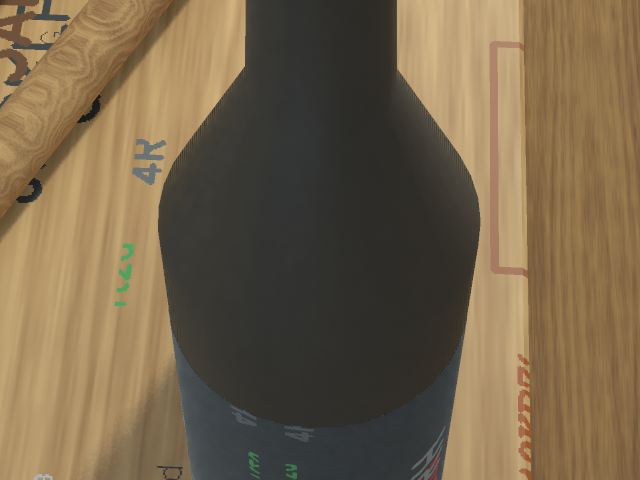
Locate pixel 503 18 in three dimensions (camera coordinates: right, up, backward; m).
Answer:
(0.072, 0.087, -0.675)

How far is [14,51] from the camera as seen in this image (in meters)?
0.665

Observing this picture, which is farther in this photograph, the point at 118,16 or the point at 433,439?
the point at 118,16

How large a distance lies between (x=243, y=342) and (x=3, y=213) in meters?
0.249

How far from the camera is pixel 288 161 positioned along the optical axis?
1.165 feet

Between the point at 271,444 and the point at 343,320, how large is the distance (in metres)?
0.060

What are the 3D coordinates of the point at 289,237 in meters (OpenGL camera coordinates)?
(-0.007, 0.001, -0.365)

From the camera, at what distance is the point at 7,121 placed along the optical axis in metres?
0.615

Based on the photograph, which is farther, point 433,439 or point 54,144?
point 54,144

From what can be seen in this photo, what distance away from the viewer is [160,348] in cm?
59.5

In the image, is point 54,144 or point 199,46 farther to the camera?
point 199,46

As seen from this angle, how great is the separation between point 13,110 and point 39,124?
1.1cm

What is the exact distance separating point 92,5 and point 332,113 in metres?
0.322

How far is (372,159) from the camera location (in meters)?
0.357

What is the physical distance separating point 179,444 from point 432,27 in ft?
0.664

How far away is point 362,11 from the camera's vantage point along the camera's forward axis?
1.055 ft

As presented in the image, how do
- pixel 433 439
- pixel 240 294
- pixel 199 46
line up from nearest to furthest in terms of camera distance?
1. pixel 240 294
2. pixel 433 439
3. pixel 199 46

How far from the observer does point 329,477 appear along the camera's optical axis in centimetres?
43.8

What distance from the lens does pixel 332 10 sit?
31.8 cm

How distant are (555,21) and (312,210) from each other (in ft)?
5.039

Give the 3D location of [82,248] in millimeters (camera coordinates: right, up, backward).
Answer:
(-86, -3, -617)

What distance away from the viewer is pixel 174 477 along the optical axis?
56.9cm

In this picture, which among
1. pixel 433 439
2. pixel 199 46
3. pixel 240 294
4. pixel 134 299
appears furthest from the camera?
pixel 199 46
